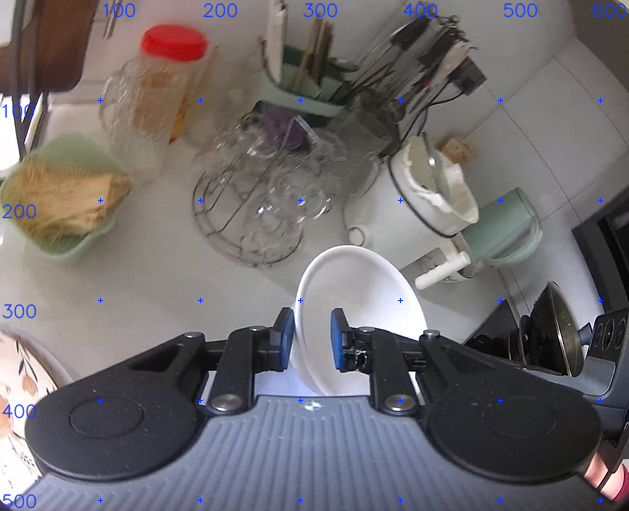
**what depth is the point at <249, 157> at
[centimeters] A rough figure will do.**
It's 32cm away.

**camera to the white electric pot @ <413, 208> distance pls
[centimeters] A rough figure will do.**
41cm, roughly.

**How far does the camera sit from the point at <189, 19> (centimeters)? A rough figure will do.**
Looks like 30cm.

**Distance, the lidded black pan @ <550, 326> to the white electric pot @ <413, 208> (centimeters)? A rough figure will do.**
roughly 43cm

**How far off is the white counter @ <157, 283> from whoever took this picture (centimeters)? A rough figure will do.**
Roughly 30cm from the viewpoint.

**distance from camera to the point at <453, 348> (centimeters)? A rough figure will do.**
It's about 9cm away.

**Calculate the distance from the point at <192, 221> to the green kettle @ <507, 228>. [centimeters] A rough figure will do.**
Best guess: 70cm.

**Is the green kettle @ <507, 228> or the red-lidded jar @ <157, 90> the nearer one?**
That's the red-lidded jar.

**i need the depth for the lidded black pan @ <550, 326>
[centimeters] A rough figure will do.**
Around 46cm.

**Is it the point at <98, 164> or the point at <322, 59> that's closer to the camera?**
The point at <98, 164> sits closer.

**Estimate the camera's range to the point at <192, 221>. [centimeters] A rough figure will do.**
Close to 36cm.

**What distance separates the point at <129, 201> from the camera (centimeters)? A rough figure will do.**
32cm.

